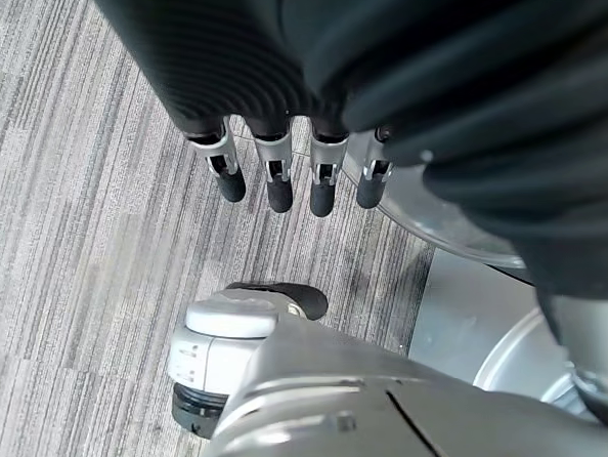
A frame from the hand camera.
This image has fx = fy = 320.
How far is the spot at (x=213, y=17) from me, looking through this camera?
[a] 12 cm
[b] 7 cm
[b]
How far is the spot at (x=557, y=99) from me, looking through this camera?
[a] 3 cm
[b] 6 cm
[b]
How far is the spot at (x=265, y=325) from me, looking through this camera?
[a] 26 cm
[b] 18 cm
[a]
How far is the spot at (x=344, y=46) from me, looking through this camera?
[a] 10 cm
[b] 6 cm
[b]
